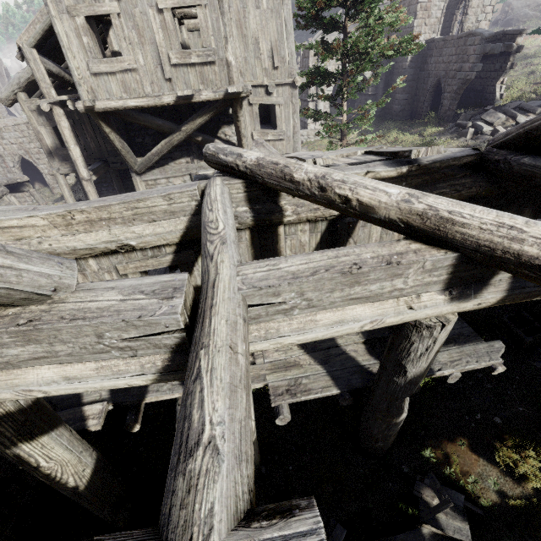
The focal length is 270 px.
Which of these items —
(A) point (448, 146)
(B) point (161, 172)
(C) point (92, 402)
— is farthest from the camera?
(A) point (448, 146)

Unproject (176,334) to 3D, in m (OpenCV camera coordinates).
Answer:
(-0.73, 0.50, 2.10)

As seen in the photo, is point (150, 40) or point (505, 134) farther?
point (150, 40)

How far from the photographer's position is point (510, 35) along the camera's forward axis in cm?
1733

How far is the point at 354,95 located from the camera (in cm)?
1255

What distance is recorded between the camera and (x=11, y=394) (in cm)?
218

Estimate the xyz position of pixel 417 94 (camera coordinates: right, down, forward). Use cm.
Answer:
(1197, -1439, 2208)

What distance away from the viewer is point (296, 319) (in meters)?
2.43

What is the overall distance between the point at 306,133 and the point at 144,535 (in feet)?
87.7

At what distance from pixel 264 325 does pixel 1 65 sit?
270 feet

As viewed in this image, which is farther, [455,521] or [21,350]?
[455,521]

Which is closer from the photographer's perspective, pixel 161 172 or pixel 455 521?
pixel 455 521

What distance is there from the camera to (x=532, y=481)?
4340mm

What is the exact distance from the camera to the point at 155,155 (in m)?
10.7

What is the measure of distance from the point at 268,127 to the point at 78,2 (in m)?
12.1

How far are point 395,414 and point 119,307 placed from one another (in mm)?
4042

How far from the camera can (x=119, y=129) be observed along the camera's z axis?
10.6 metres

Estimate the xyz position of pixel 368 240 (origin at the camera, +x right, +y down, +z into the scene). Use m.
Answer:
(1.92, -0.59, 5.33)

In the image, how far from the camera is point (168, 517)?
3.49ft

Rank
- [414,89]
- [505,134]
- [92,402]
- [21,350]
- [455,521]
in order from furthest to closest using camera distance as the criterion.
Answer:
[414,89], [92,402], [505,134], [455,521], [21,350]

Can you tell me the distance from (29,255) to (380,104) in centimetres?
1499

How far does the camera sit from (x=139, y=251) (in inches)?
181

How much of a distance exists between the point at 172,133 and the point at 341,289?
10187mm
